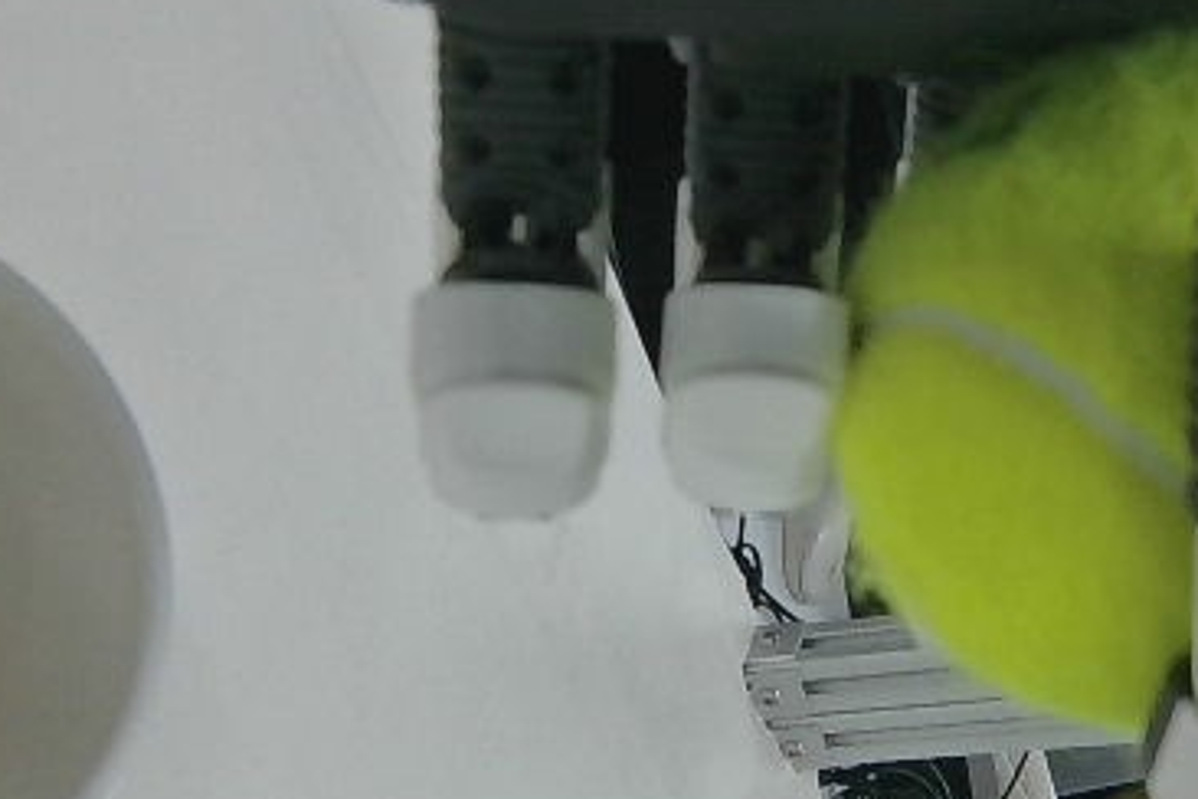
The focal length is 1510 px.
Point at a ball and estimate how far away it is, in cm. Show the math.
Location: (1039, 476)
Edge pixels: (1015, 699), (1029, 71)
Size in the image = √((1029 - 1015)² + (699 - 71)²) = 628 px
True size ≈ 4.7 cm
Distance from the camera = focal length × true size / size in the image = 1510 × 4.7 / 628 = 11.3 cm
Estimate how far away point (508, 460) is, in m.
0.13
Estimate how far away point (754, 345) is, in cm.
13.0
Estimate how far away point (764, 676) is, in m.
0.69
